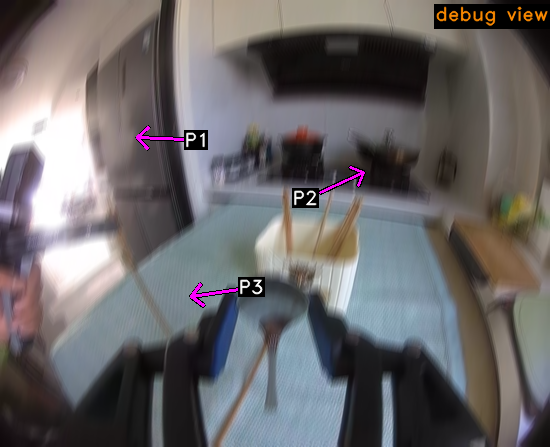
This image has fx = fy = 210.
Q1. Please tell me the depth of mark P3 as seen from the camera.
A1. 408 mm

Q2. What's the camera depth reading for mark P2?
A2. 985 mm

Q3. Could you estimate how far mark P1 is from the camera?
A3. 894 mm

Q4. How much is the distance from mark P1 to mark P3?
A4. 1002 mm

